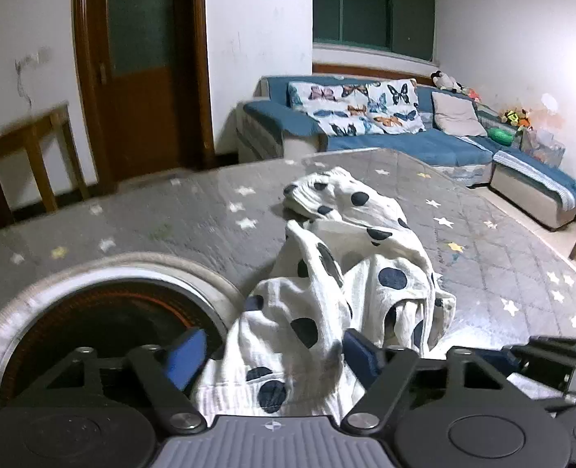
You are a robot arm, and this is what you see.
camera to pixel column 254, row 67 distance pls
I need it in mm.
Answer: 1898 millimeters
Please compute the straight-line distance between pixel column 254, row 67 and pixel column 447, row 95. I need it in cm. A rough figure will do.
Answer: 176 centimeters
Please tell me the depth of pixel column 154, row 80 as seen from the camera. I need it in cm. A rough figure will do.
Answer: 184 centimeters
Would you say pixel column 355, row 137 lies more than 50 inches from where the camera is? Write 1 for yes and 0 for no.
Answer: 1
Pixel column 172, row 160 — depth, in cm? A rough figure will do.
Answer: 220 centimeters
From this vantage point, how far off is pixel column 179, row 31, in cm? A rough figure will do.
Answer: 172 centimeters
